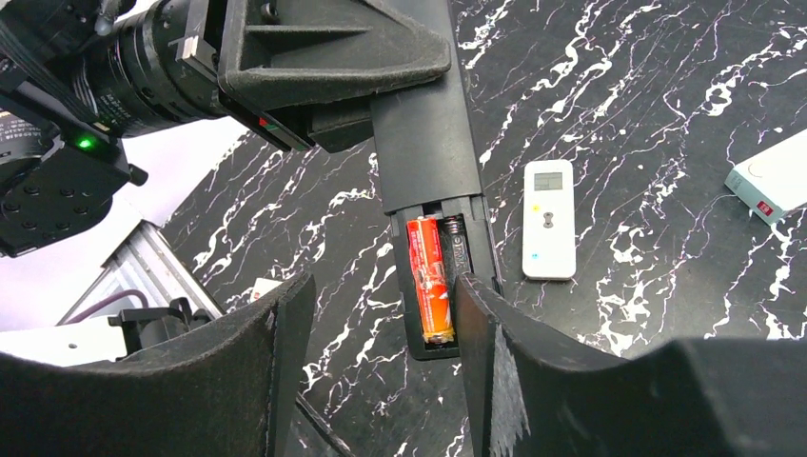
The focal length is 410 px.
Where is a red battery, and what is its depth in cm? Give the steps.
Pixel: (422, 228)
Endpoints: (419, 218), (440, 342)
Size in pixels = sqrt((440 - 419)**2 + (342 - 218)**2) = 126 px
Actual size ~ 4.2 cm
Distance = focal length * actual size / size in pixels = 410 * 4.2 / 126 = 13.7 cm
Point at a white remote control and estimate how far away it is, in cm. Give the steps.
Pixel: (550, 249)
Endpoints: (523, 219), (574, 219)
Size in pixels = 574 - 523 = 51 px
Actual size ~ 4.9 cm
Distance = focal length * actual size / size in pixels = 410 * 4.9 / 51 = 39.4 cm
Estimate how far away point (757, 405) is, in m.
0.03
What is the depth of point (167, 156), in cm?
62.5
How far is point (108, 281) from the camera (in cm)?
63.7
